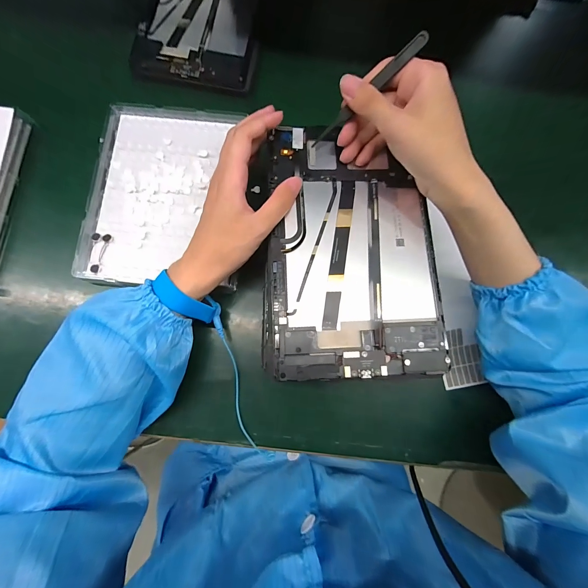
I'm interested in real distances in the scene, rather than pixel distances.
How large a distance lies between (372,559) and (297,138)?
0.41 metres

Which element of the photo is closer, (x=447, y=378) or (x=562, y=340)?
(x=562, y=340)

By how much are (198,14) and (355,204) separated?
1.216ft

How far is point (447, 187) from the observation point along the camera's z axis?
224mm

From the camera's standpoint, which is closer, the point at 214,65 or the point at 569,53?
the point at 214,65

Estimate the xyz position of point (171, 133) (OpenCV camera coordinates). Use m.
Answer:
(-0.146, -0.191, 0.338)

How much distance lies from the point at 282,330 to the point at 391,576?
235mm

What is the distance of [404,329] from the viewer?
24.1 cm

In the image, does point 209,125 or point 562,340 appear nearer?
point 562,340

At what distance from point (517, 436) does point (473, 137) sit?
92.1cm

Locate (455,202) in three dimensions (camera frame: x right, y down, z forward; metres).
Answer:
(0.132, -0.074, 0.231)

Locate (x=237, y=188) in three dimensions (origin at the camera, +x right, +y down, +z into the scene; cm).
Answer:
(-4.7, -8.7, 23.4)

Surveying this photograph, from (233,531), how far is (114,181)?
1.294 ft

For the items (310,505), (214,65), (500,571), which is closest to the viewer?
(500,571)

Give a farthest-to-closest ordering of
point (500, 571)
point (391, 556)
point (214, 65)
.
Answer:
point (214, 65), point (391, 556), point (500, 571)

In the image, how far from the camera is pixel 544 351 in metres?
0.23

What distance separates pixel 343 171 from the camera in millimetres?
272

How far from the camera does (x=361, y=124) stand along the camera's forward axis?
25.6cm

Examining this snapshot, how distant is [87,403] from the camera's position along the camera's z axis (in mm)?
230

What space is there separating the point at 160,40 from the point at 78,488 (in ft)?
1.70

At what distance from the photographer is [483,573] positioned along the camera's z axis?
21.2 cm

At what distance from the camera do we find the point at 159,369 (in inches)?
9.48

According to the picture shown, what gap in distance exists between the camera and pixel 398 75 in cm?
22.9
